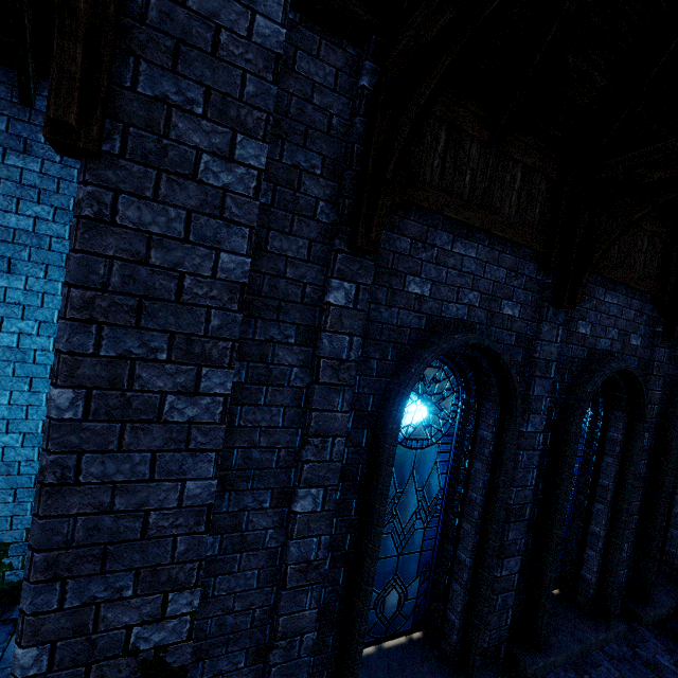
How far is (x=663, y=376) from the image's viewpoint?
5.98 metres

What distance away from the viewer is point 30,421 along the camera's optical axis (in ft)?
15.3

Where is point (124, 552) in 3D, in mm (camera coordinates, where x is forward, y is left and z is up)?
(2152, 1362, -1355)

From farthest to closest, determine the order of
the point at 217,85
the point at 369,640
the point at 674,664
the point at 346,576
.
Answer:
the point at 674,664 → the point at 369,640 → the point at 346,576 → the point at 217,85

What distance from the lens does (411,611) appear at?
4465 mm

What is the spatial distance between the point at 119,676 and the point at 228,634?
1.02 m

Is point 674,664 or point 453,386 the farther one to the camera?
point 674,664

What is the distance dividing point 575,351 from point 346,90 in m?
4.45

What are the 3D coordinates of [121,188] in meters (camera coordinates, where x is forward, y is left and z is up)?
(1.97, 1.26, 0.88)

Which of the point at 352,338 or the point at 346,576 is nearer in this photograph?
the point at 352,338

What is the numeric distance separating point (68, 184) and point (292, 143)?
374 cm

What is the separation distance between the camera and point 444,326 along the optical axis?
148 inches

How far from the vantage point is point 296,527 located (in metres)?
3.13

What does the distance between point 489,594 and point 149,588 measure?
3842 mm

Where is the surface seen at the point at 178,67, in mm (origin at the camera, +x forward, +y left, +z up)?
(2035, 964, 1631)

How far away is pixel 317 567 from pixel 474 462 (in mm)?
2271

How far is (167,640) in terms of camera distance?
232cm

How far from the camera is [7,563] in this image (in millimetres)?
4695

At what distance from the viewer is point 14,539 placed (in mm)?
4703

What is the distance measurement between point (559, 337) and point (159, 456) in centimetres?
479

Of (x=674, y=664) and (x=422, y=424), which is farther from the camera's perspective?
(x=674, y=664)

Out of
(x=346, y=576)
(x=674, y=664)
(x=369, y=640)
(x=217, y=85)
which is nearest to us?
(x=217, y=85)

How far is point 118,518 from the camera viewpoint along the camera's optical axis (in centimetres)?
212
